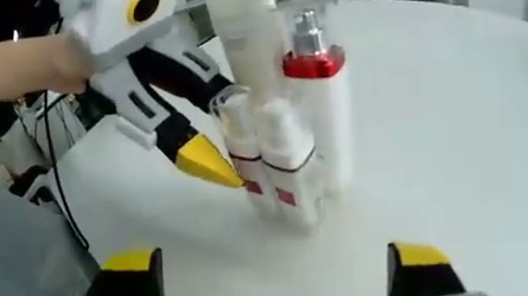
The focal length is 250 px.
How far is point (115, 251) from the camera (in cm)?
21.4
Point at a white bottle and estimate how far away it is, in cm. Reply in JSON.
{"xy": [285, 139], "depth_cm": 14.1}
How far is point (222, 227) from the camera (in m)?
0.219
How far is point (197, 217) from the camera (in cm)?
23.4
